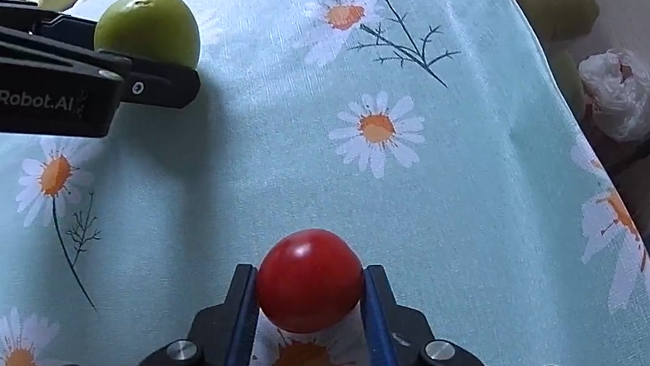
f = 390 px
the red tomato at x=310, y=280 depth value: 4.2 in
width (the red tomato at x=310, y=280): 1.3 in
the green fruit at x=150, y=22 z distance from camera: 5.6 in
